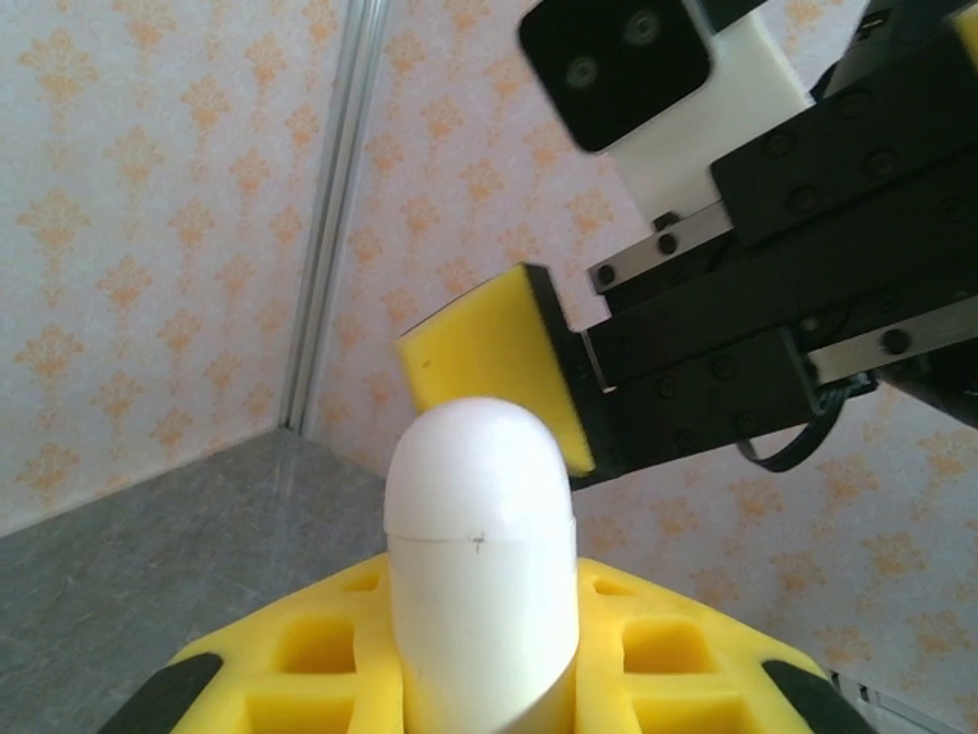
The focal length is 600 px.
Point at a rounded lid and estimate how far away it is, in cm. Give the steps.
Pixel: (477, 467)
Edges: (390, 469), (564, 469)
Size in the image = 564 - 390 = 174 px
Actual size ≈ 1.9 cm
Distance from the camera = focal length * actual size / size in the image = 600 * 1.9 / 174 = 6.6 cm
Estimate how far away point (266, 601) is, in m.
0.55
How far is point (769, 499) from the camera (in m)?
0.66
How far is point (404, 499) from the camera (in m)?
0.06
